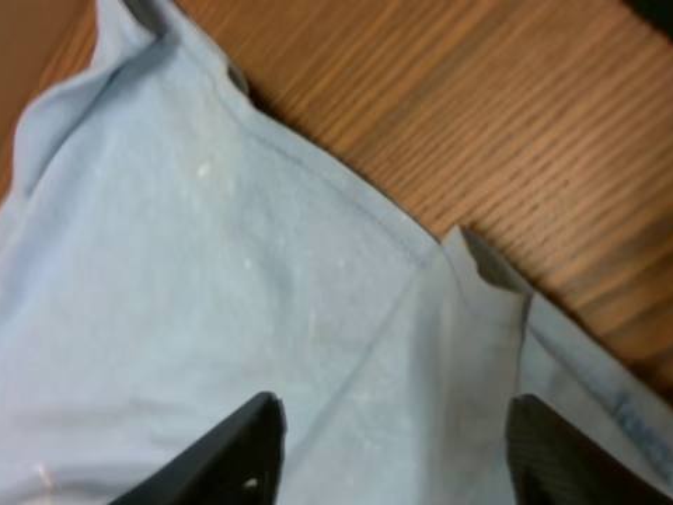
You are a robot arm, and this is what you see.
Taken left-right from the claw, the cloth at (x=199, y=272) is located 0.089 metres to the left.
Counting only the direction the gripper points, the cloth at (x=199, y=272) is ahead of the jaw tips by 0.111 metres.
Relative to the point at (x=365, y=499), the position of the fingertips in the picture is higher.
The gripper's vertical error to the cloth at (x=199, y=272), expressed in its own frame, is 0.024 metres down.
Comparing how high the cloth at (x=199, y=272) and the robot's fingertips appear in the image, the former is higher.
